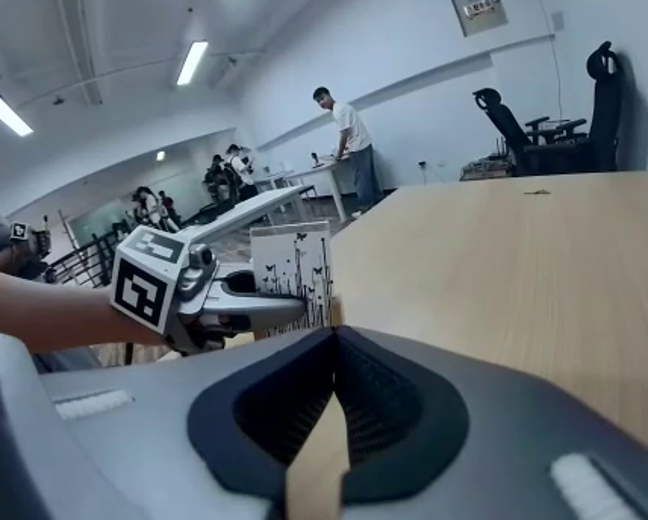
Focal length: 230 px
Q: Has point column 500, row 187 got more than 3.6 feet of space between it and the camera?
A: no
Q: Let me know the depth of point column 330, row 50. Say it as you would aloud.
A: seven feet
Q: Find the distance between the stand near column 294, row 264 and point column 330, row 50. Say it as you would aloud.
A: eleven feet
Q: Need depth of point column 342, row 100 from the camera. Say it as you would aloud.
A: nine feet
